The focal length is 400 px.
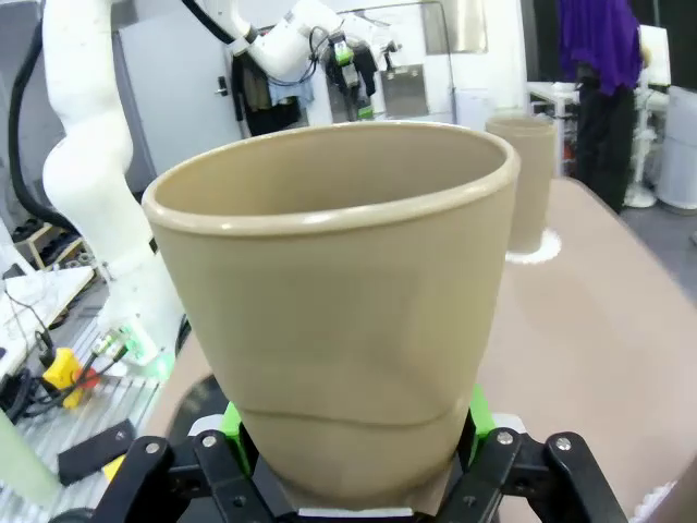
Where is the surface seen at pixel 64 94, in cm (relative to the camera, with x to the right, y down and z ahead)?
(-39.7, -24.4, 39.6)

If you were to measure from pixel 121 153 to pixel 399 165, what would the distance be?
1.766 ft

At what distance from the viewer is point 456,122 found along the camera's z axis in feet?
11.151

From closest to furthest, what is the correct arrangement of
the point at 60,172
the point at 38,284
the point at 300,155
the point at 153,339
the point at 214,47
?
the point at 300,155 < the point at 60,172 < the point at 153,339 < the point at 38,284 < the point at 214,47

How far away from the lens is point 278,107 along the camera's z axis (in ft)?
10.769

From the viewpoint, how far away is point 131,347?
0.587 metres

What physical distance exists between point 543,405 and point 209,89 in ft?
12.685

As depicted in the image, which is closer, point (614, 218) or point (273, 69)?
point (614, 218)

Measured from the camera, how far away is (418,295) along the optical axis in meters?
0.061

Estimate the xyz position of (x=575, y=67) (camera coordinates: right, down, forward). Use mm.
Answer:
(1118, -1047, 1602)

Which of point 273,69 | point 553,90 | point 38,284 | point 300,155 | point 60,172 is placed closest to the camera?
point 300,155

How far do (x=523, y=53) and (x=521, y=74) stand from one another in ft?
0.686

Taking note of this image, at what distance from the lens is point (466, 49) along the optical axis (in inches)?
123.09

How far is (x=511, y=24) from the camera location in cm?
295.2

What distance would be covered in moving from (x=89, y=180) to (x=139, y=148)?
3.927 metres

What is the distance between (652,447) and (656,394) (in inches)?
2.17

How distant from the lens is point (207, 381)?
350mm

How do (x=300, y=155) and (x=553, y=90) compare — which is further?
(x=553, y=90)

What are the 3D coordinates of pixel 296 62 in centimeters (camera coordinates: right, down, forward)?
(-11.2, -39.9, 67.4)

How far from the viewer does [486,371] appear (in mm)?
329

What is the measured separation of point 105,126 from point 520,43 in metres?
3.742

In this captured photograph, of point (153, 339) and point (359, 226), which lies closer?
point (359, 226)

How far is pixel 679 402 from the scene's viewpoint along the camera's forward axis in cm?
24.5
